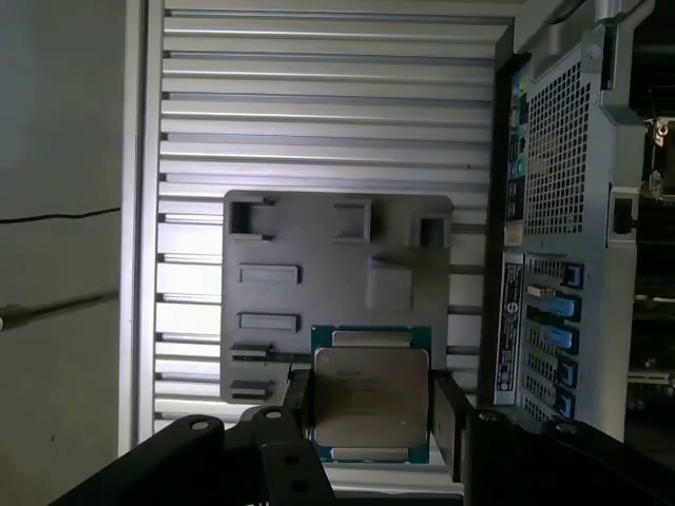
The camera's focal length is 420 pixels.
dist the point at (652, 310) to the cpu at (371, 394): 34.7 centimetres.
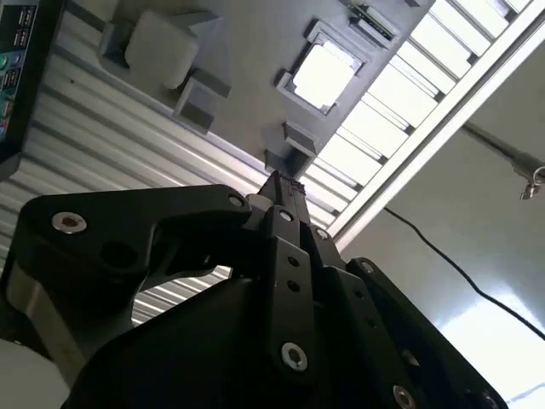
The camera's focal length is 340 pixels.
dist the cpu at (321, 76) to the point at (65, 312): 27.3 centimetres.
